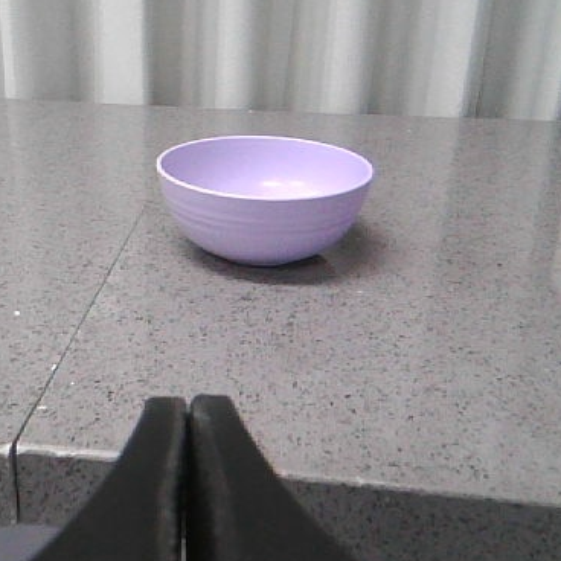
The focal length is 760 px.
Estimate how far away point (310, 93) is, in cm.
89.0
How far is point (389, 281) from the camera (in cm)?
45.3
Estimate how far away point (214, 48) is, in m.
0.88
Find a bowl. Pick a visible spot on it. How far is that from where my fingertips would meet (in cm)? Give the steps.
Where the fingertips would meet: pixel (187, 453), depth ≈ 12.0 cm
Bowl: pixel (262, 201), depth ≈ 41.0 cm
Forward = object depth - fingertip depth = 41.0 - 12.0 = 29.0 cm
Right of the fingertips ≈ 4.1 cm
Down from the fingertips ≈ -6.4 cm
Distance = sqrt(forward^2 + right^2 + down^2) = sqrt(29.0^2 + 4.1^2 + (-6.4)^2) = 30.0 cm
